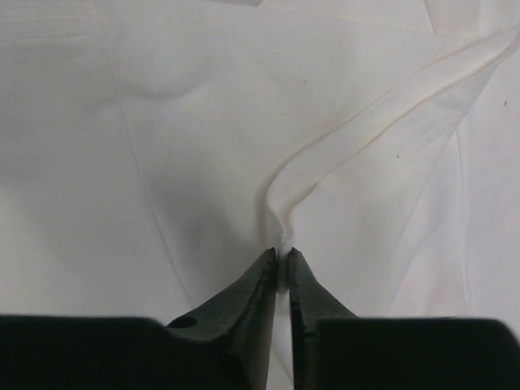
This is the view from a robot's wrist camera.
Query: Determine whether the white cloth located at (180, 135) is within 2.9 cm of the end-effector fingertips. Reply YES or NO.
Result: NO
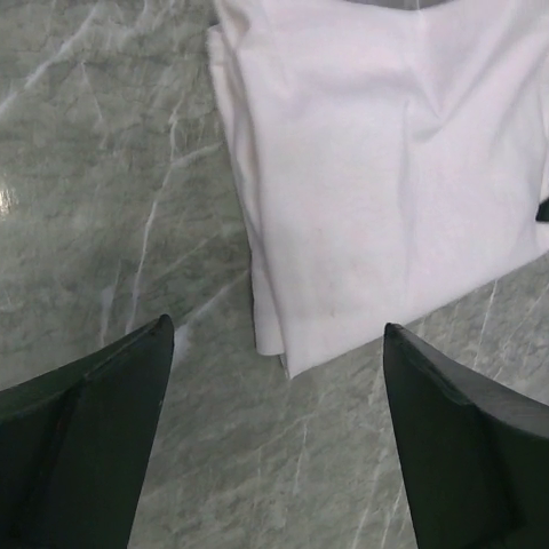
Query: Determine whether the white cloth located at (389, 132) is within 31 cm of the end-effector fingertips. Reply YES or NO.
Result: YES
